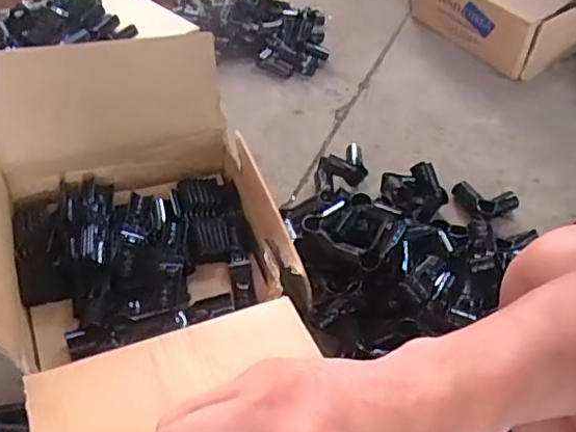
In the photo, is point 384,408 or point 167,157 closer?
point 384,408

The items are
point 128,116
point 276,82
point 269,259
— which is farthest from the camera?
point 276,82

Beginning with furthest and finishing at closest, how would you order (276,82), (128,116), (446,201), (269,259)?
(276,82), (446,201), (128,116), (269,259)

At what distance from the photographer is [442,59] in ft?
4.26

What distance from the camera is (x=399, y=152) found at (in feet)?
3.52

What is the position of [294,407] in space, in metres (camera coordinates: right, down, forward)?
(0.003, 0.074, 0.229)

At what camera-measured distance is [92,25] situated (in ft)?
3.60

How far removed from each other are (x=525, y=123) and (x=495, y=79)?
0.15m

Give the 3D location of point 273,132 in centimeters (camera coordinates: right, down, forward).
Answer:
(-2.6, -15.7, 112.1)

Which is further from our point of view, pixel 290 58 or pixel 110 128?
pixel 290 58

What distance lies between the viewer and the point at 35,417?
603 millimetres

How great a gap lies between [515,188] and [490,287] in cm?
29.6

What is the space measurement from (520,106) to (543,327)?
952mm

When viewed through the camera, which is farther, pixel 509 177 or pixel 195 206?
pixel 509 177

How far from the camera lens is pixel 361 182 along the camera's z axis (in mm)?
1010

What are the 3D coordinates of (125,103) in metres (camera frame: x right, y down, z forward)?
(-0.229, -0.159, 0.845)

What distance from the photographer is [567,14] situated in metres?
1.21

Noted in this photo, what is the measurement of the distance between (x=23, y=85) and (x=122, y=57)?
132 mm

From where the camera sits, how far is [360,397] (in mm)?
249

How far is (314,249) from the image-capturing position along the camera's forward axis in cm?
87.8

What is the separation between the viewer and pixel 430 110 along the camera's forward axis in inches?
46.31

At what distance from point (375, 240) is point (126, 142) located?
0.39 meters

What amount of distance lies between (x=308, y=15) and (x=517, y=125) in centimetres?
53.1
